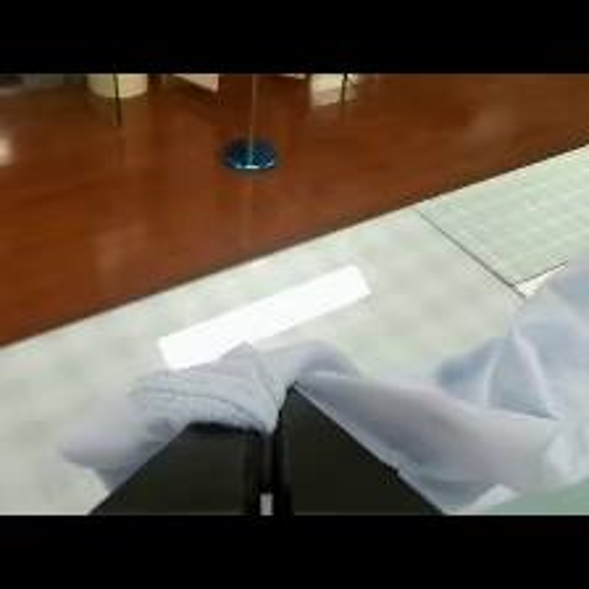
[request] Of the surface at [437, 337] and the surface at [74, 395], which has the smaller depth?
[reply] The surface at [74, 395]
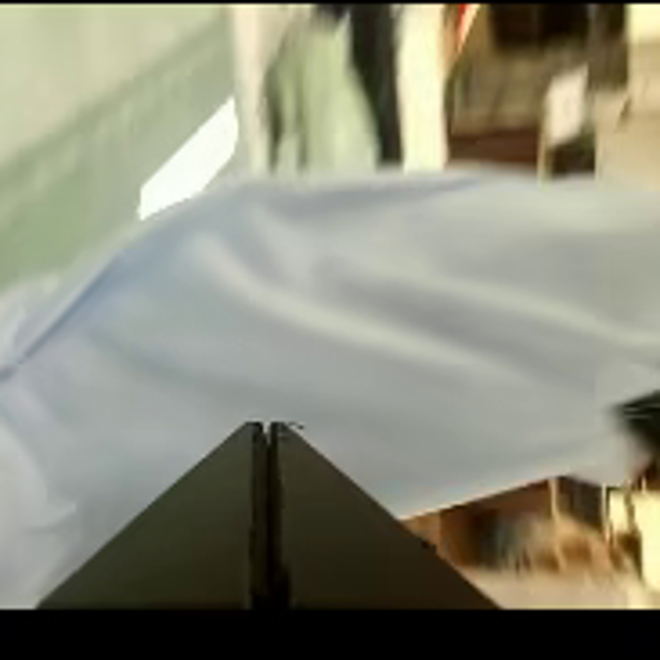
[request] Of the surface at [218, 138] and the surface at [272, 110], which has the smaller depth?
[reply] The surface at [218, 138]
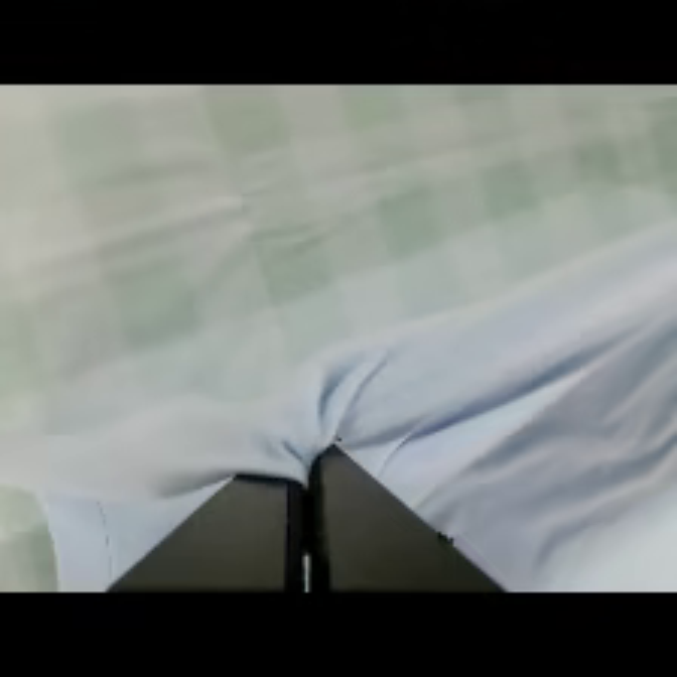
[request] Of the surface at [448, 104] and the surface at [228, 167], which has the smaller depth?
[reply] The surface at [228, 167]
